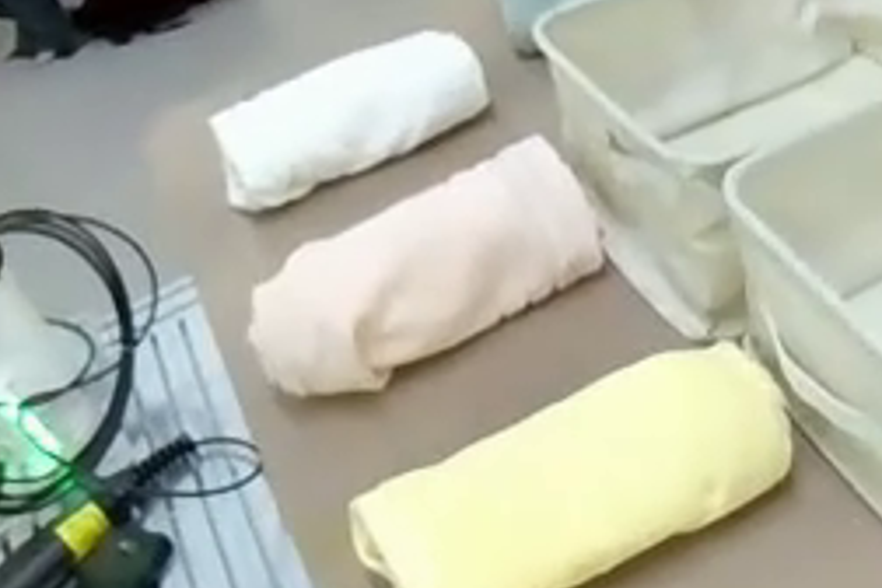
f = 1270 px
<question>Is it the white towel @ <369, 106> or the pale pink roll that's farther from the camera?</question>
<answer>My answer is the white towel.</answer>
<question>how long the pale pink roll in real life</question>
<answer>I'd put the pale pink roll at 9 inches.</answer>
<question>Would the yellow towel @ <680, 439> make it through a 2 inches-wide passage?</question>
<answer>no</answer>
